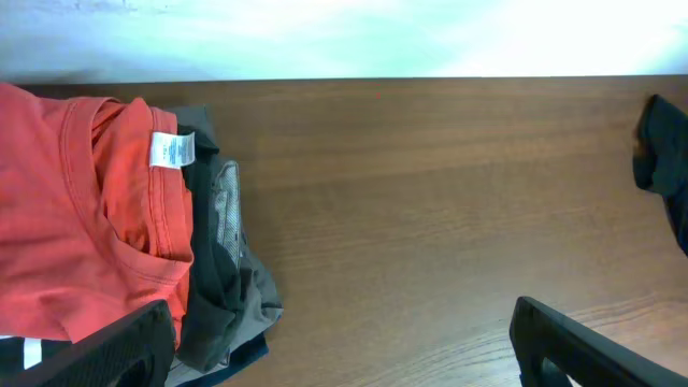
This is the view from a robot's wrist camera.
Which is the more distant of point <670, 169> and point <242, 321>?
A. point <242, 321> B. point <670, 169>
B.

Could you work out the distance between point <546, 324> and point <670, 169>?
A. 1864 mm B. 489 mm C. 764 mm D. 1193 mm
C.

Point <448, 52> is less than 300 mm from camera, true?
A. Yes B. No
B.

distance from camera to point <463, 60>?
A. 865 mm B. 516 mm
B.

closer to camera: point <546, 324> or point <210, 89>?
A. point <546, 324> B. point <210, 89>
A.

